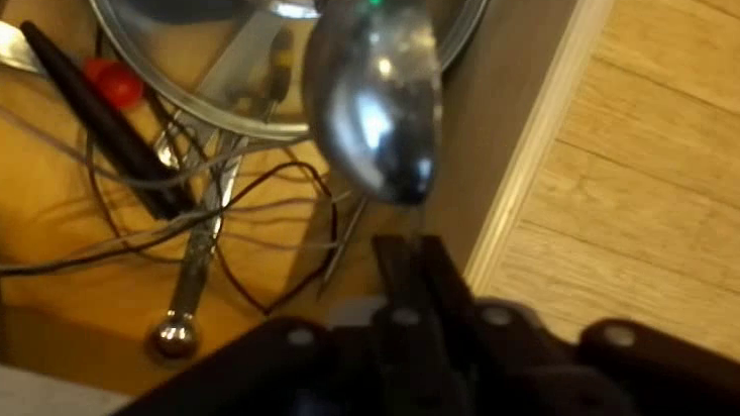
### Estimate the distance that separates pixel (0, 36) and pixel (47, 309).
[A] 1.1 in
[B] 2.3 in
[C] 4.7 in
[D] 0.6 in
[C] 4.7 in

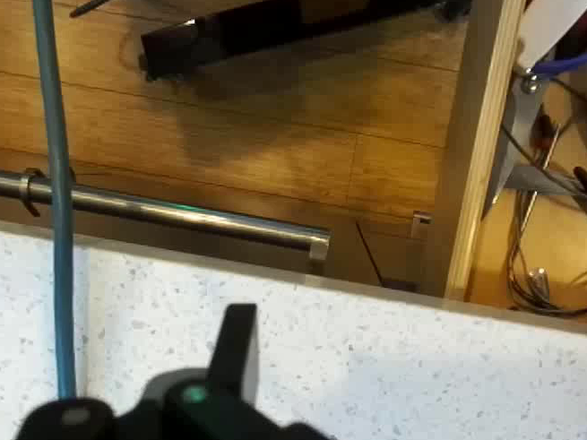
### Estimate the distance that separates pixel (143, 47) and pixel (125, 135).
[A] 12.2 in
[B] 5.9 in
[B] 5.9 in

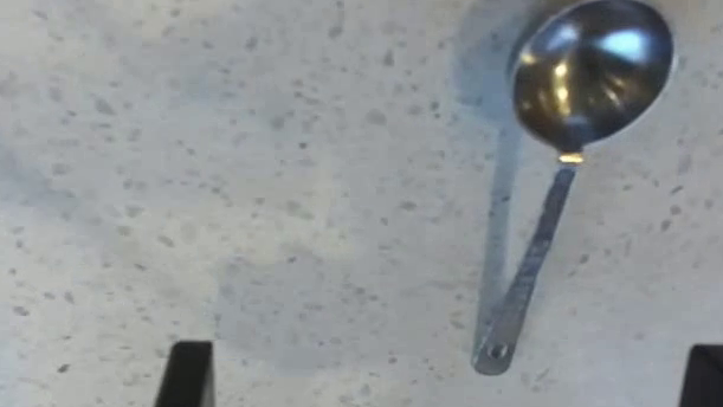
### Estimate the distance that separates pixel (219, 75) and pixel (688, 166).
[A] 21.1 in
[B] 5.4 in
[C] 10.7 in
[B] 5.4 in

